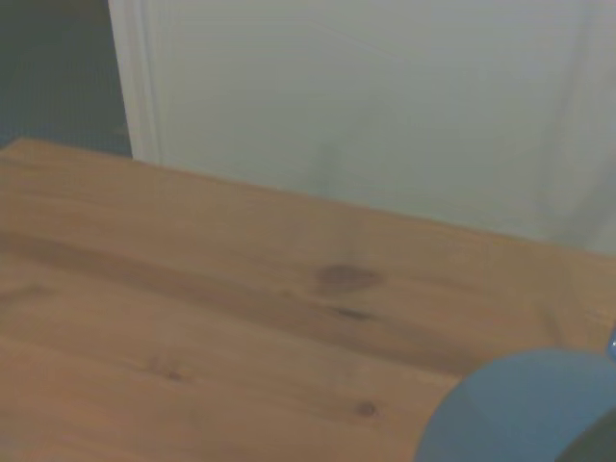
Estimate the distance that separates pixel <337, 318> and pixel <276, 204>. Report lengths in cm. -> 14.0 cm
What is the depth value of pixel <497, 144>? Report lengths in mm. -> 763 mm
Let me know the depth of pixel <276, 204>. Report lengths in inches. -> 19.8 in
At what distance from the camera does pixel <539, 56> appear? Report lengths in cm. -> 68.7 cm
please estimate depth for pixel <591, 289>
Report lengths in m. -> 0.439 m
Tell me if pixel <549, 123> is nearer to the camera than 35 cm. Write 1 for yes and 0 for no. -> 0
